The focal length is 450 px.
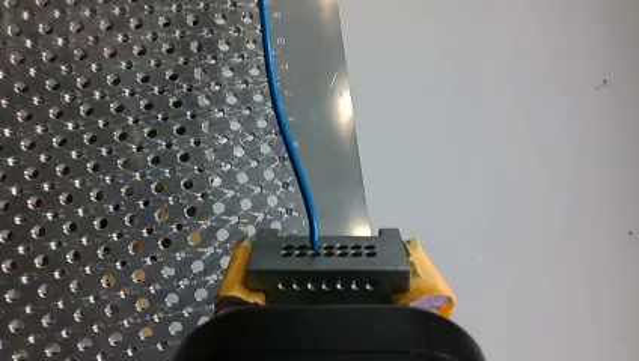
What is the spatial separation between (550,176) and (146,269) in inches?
38.54

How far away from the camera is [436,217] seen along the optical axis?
34.23 inches

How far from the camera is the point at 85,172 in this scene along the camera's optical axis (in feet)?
1.040

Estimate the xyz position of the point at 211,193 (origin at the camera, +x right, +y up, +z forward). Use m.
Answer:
(-0.080, 0.000, 0.332)

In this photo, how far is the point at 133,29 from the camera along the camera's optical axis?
1.080 ft

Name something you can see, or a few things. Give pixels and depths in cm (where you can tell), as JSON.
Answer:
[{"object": "blue cable", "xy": [290, 142]}, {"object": "perforated table", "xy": [112, 151], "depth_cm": 32.2}, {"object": "black connector", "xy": [329, 263]}]

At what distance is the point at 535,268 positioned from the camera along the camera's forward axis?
1.005m

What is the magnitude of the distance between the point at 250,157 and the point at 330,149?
62 millimetres

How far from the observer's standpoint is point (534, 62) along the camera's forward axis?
1048 millimetres

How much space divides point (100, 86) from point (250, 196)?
131 millimetres

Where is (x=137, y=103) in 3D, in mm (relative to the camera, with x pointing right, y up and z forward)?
(-132, 65, 327)

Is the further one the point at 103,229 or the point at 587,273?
the point at 587,273

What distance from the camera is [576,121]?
109.8 cm

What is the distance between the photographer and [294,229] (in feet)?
1.121

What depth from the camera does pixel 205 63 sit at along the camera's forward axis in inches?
13.27

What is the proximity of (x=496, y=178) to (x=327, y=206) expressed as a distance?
2.400 ft

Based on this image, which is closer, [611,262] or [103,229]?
[103,229]

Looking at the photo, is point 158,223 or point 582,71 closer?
point 158,223
